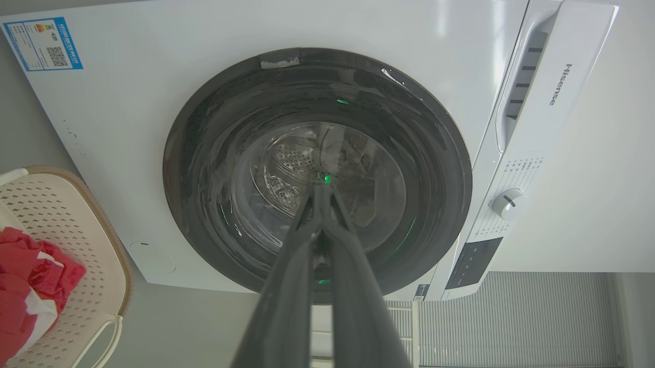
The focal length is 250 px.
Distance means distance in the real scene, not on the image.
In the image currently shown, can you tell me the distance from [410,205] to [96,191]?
0.611 m

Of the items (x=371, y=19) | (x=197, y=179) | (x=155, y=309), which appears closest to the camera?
(x=371, y=19)

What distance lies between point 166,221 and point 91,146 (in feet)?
0.623

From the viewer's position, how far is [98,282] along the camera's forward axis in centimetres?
44.0

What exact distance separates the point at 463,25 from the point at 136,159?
54.3 cm

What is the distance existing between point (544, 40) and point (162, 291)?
3.330 feet

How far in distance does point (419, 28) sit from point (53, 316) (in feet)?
2.225

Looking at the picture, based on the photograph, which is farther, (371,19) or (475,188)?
(475,188)

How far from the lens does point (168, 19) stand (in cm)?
31.6

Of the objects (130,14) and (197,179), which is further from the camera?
(197,179)

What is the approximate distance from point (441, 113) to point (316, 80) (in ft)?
0.554

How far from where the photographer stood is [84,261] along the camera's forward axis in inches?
16.87

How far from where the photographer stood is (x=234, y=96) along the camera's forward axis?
13.14 inches

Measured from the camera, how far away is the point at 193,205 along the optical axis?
433 mm

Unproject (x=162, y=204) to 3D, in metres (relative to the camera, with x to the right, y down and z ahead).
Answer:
(-0.322, 0.057, 0.489)

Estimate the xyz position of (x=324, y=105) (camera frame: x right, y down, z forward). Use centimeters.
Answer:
(-0.3, -9.6, 34.5)

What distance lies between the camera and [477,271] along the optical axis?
0.549 m

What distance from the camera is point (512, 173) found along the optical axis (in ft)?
1.348

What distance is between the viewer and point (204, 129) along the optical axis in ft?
1.190

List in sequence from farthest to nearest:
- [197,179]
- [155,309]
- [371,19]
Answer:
[155,309] > [197,179] > [371,19]

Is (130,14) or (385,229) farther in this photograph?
(385,229)

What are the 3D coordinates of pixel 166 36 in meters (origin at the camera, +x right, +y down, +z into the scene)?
(-0.213, -0.186, 0.327)

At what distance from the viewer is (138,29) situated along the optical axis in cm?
32.6
